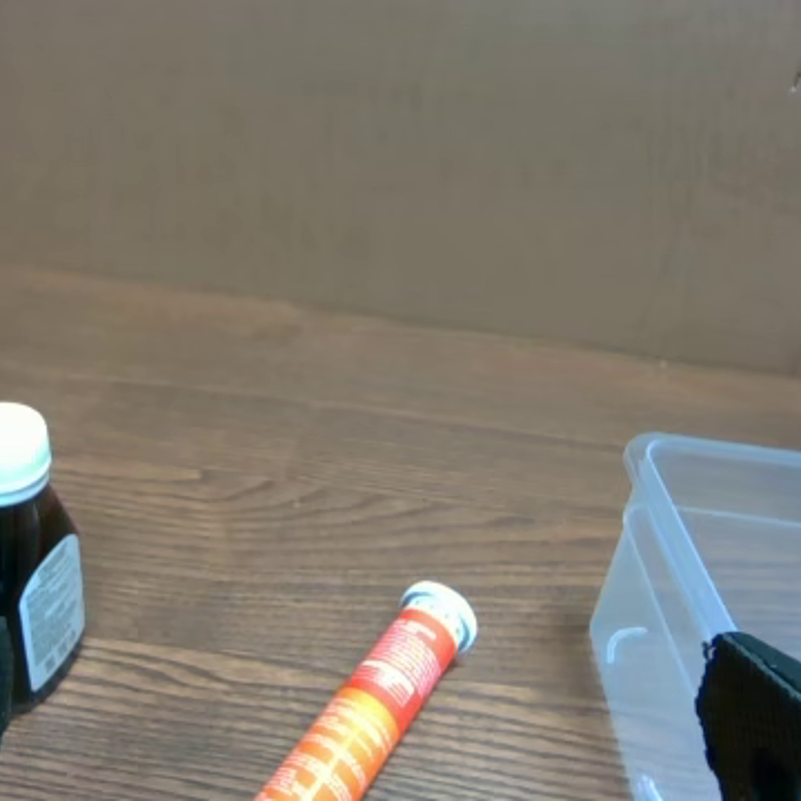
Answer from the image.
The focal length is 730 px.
Query: Looking at this photo, what's the depth of the orange tube (inches)? Tell me briefly.
Result: Estimated at 9.8 in.
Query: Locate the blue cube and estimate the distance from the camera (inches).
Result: I'd need a view that shows the blue cube, and this one doesn't.
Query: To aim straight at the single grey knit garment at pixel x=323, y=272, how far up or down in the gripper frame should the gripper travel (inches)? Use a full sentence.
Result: I can't answer that: there isn't a single grey knit garment in the photo.
